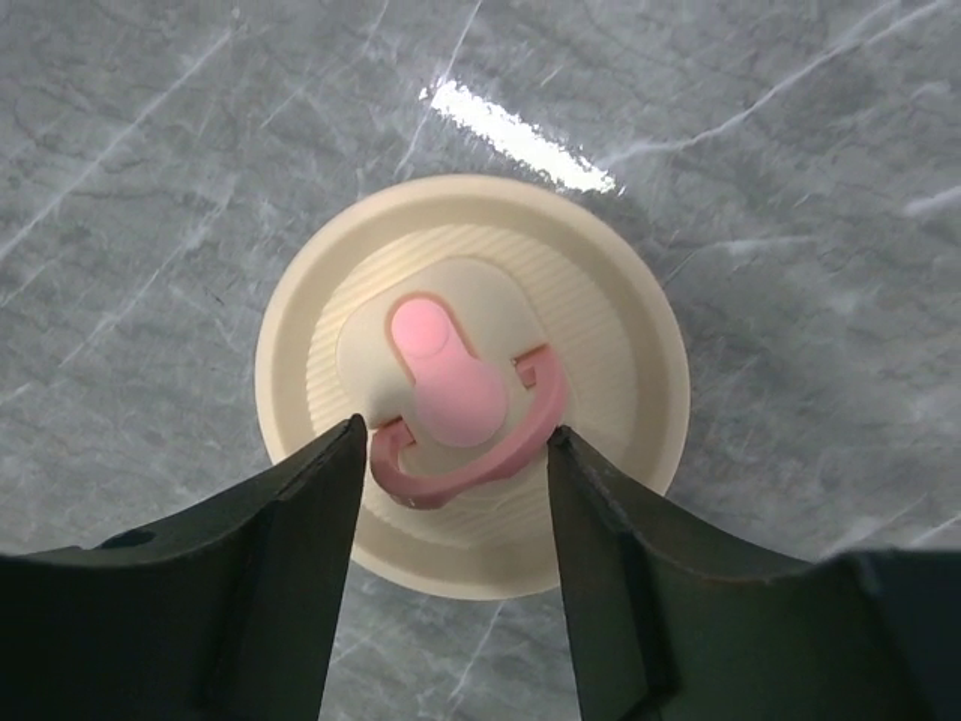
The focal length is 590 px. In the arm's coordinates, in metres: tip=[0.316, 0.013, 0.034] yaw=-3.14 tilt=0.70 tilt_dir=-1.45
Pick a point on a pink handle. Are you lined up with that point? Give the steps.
Pink handle: at (538, 368)
Where the gripper would land if it went straight down: (459, 424)
Gap right in the picture ≈ 0.020 m
Gap up in the picture ≈ 0.016 m
Picture right, in the arm's axes = (cos(yaw), sin(yaw)) = (cos(-3.14), sin(-3.14)) = (-1.000, -0.002)
Picture up, in the arm's axes = (-sin(yaw), cos(yaw)) = (0.002, -1.000)
Move = gap right × picture right + gap up × picture up = 0.020 × (-1.000, -0.002) + 0.016 × (0.002, -1.000) = (-0.020, -0.016) m
New position = tip + move = (0.316, 0.013) + (-0.020, -0.016) = (0.296, -0.003) m
Length of the move = √((-0.020)² + (-0.016)²) = 0.026 m
Lined up (within 0.02 m)? 0.026 ≥ 0.02, so no
